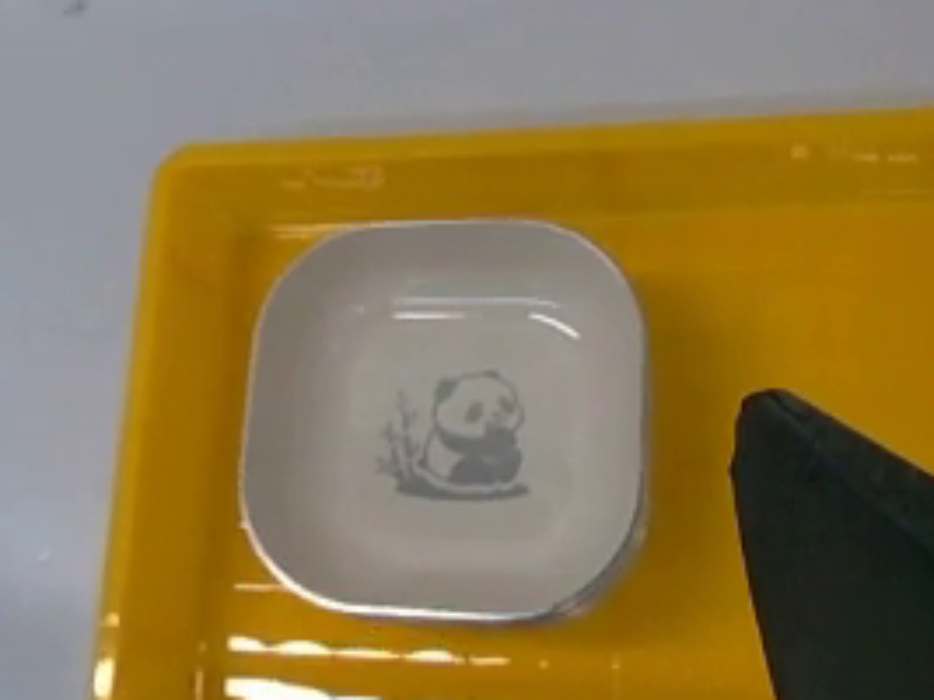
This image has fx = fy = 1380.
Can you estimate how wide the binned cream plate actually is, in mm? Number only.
148
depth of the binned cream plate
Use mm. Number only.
537
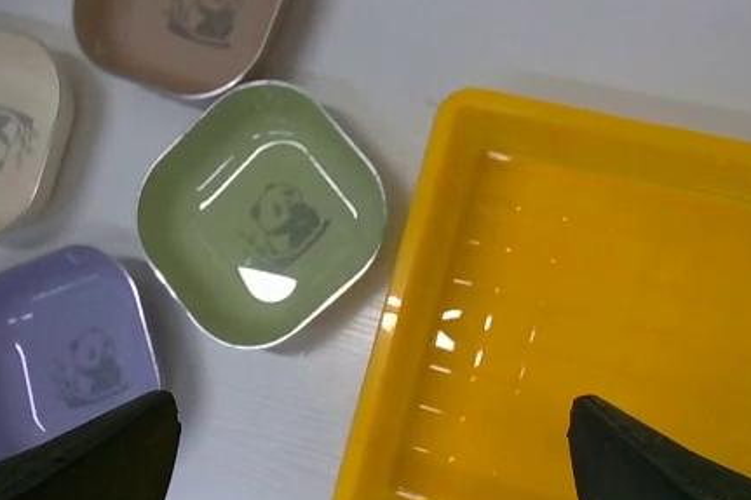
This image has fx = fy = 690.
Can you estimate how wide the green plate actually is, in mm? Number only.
142
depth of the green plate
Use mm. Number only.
444
